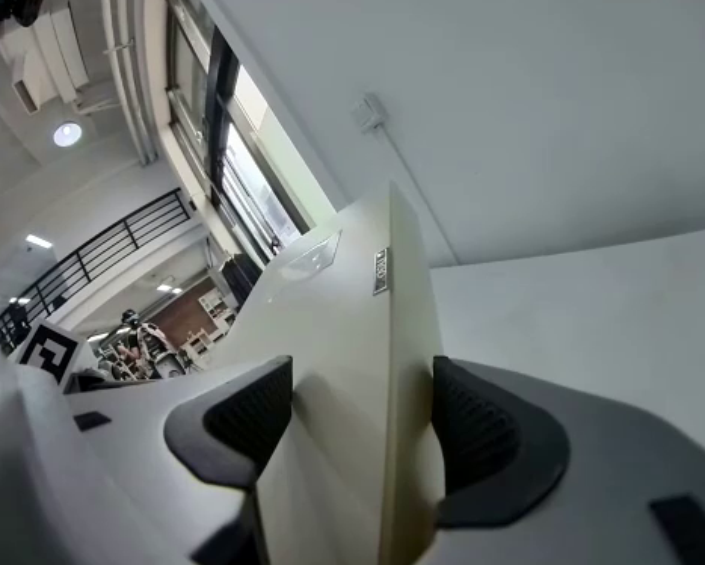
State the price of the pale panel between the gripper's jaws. The photo can't show what the panel cost, so I can't tell.
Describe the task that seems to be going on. The gripper seems to be grasping the edge of a flat, pale panel, perhaps to move it.
Need the farther of the spot located at [355, 357] and the spot at [352, 446] from the camera. the spot located at [355, 357]
Estimate the distance between the camera and the spot at [153, 251]. (Unit: inches) Round it. Don't use digits. one hundred thirty-nine inches
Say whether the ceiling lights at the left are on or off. on
